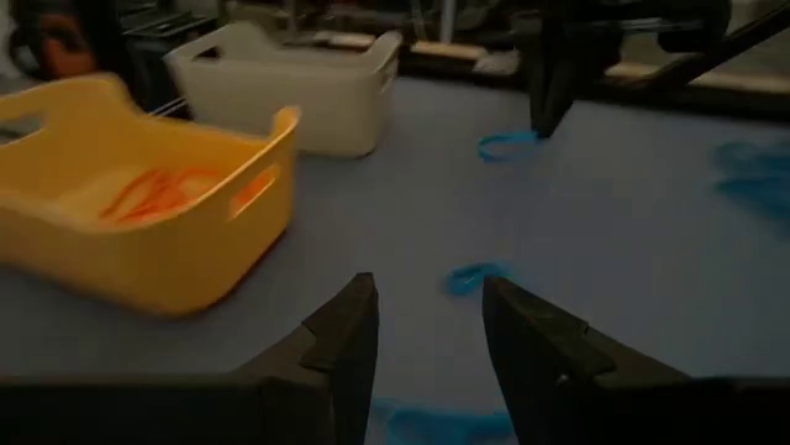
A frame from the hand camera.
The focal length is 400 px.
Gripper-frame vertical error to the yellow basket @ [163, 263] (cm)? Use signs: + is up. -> -2.8
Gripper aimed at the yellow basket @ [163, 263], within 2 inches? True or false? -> False
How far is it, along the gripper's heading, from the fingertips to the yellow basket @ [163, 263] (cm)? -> 7.9
